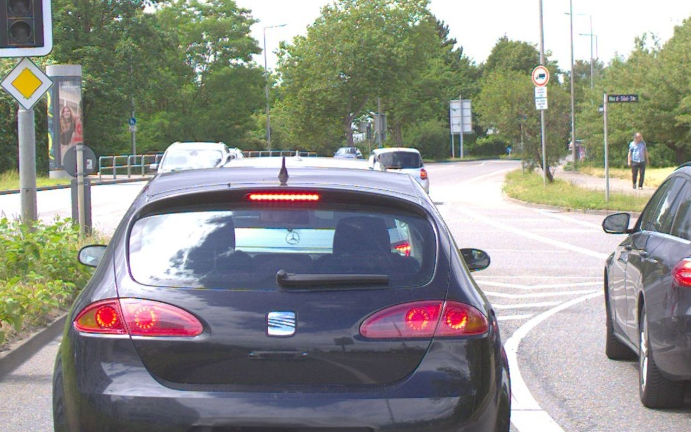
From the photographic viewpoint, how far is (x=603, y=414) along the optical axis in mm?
12164

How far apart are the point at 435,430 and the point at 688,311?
4200mm

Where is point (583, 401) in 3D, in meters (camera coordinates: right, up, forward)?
(1.49, -1.16, 12.87)

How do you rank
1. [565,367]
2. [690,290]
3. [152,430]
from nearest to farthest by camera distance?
[152,430] < [690,290] < [565,367]

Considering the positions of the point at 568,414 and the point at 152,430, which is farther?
the point at 568,414

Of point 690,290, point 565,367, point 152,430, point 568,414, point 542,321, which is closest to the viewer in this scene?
point 152,430

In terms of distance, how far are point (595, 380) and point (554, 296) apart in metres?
7.93

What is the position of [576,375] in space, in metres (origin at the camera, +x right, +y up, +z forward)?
(1.61, -1.10, 14.33)

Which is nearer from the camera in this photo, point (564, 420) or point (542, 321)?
point (564, 420)

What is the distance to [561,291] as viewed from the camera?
22.6 metres

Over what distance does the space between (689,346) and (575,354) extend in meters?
4.67

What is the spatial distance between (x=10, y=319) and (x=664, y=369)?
428 cm

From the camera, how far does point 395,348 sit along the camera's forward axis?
729 cm

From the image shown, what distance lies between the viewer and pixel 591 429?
11459mm

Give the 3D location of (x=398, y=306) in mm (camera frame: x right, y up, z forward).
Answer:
(190, -322, 7336)

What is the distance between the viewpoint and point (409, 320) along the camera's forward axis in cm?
731

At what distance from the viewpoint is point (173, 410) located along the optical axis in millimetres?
7273

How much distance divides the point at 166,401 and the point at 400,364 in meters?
0.84

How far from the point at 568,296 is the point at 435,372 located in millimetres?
14695

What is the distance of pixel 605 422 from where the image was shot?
11.7 m

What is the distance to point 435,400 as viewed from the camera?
719 cm

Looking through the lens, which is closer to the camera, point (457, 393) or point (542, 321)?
point (457, 393)

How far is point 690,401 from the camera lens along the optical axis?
1174 centimetres
